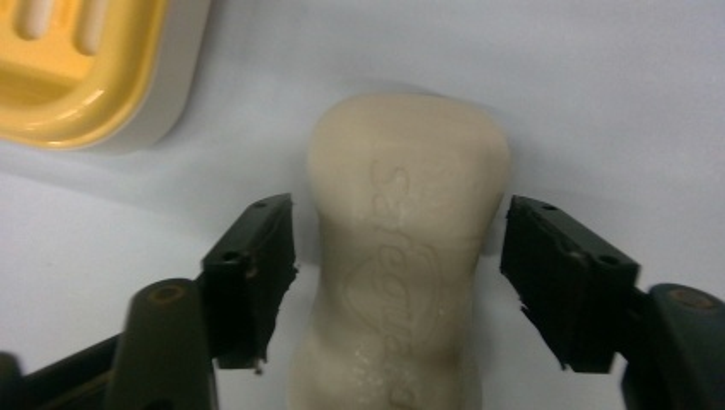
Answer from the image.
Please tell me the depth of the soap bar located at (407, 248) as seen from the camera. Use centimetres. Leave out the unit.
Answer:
7.1
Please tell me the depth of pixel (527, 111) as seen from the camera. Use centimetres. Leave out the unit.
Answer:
11.6
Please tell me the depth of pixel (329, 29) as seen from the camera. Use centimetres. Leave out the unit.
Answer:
11.5
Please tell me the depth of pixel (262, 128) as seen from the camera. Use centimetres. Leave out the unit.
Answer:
11.6
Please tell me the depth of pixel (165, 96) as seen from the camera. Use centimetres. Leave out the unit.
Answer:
9.3
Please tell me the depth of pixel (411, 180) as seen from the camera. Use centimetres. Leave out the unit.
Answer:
7.1
